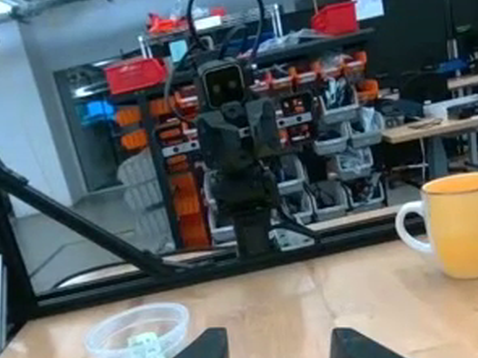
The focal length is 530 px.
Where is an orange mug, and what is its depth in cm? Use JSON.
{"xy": [462, 206], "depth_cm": 52.9}
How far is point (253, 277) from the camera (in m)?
0.728
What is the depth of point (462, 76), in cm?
367.1
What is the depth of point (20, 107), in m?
5.167
